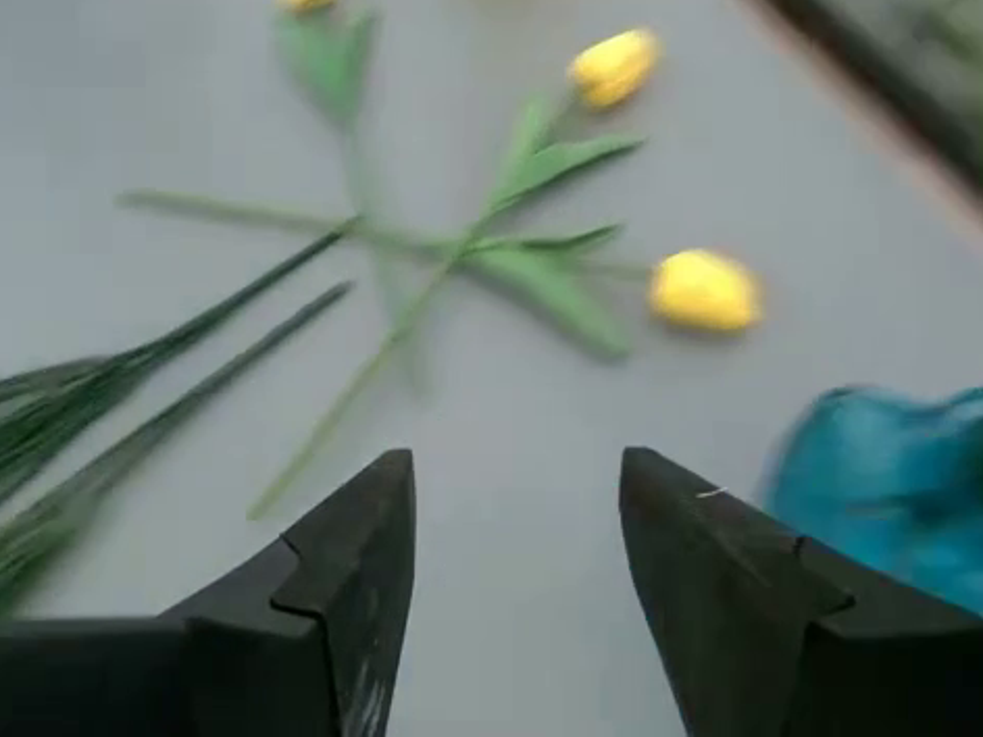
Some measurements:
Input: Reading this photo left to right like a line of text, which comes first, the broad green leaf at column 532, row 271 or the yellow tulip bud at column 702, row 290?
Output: the broad green leaf
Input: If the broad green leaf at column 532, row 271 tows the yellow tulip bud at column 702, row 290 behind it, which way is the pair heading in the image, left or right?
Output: left
